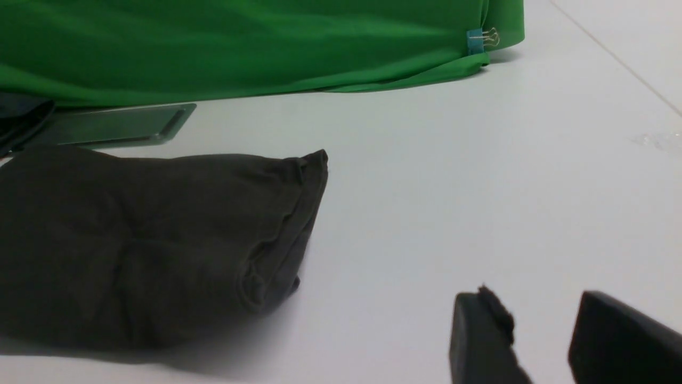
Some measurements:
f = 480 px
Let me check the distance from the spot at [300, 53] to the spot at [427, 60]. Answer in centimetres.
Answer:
16.9 centimetres
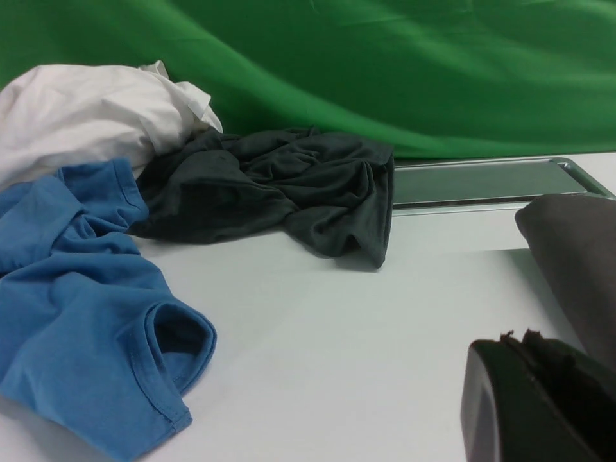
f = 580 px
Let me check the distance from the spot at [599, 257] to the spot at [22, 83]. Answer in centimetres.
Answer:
48.0 centimetres
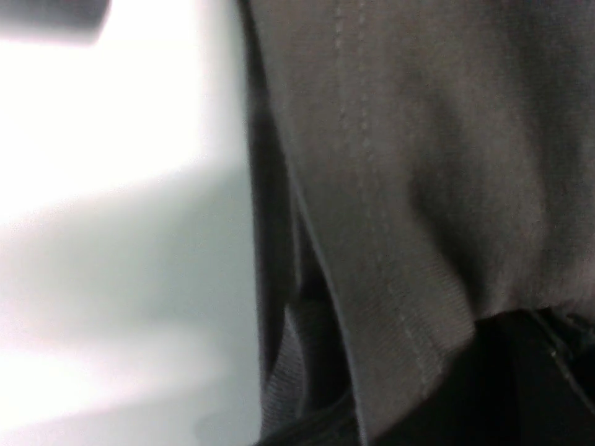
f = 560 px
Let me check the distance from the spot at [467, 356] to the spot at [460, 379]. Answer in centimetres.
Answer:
0.6 centimetres
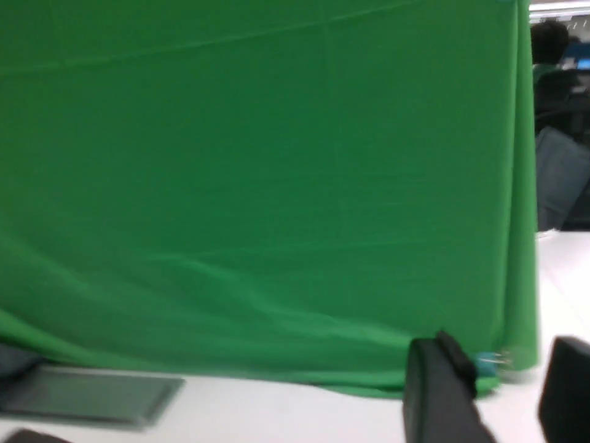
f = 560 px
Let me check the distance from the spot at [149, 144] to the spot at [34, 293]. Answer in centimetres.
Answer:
28.5 centimetres
